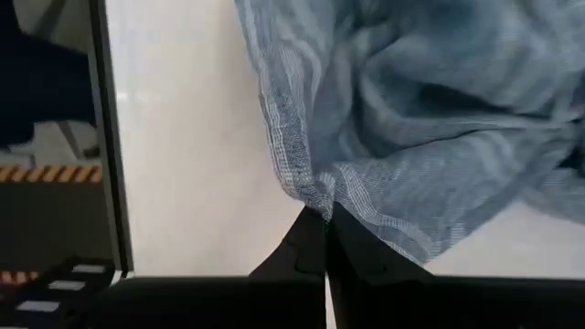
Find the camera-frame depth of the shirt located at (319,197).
approx. 9.8cm

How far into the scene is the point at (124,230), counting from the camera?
approx. 24.8cm

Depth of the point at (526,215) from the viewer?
approx. 22.6cm

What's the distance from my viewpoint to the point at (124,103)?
approx. 22.6cm

